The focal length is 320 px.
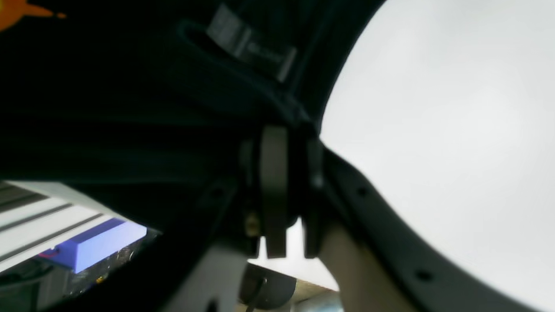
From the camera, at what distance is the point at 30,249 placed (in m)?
0.347

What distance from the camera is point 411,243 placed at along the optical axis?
65mm

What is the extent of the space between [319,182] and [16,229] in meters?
0.366

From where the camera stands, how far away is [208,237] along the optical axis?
0.226ft

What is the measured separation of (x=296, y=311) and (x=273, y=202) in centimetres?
107.7

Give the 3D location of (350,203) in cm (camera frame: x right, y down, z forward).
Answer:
(1.8, 1.2, 7.8)

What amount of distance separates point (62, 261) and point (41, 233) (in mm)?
63

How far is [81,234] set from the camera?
40.7 centimetres

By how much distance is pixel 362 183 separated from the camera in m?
0.086

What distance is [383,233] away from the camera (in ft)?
0.222

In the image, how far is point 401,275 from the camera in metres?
0.056

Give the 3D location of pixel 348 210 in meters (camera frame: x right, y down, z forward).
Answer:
(0.017, 0.013, 0.078)

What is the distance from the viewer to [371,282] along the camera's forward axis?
0.066 m

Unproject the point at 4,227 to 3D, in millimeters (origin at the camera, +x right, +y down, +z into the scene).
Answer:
(-261, 68, 315)

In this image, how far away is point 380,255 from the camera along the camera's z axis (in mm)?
62
